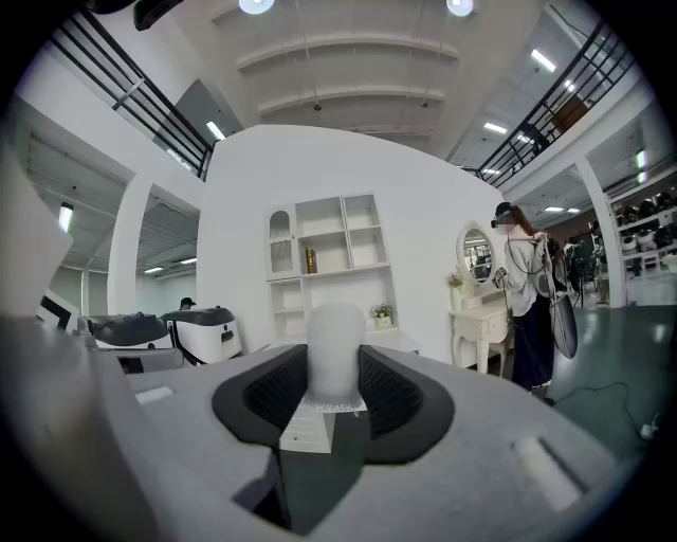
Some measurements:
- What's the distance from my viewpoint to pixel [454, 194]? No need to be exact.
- 149 cm
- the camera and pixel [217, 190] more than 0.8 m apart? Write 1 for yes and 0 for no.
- 1
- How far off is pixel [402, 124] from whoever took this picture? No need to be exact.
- 353 cm
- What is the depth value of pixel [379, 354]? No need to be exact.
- 9 cm
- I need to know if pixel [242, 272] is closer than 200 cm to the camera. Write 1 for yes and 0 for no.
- 1
